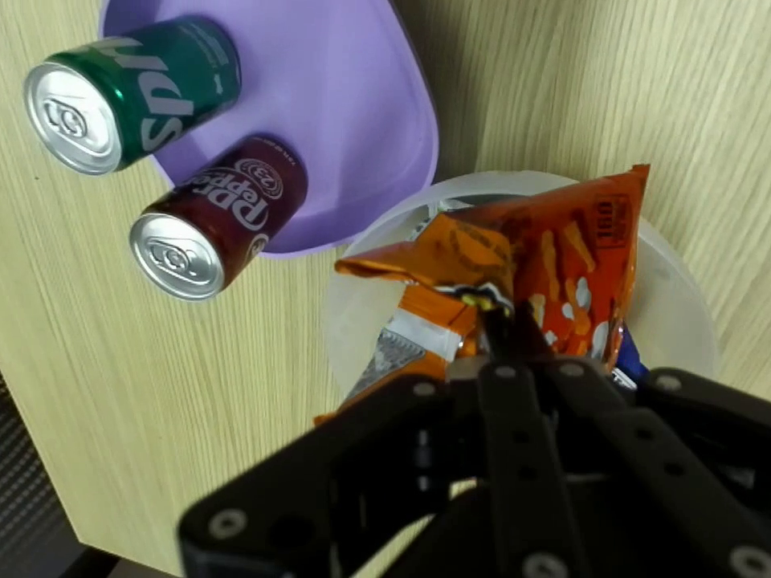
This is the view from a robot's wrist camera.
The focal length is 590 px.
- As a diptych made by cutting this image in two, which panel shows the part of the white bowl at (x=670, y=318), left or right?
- Right
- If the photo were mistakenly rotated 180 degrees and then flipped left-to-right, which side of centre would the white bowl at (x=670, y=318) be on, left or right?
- Right
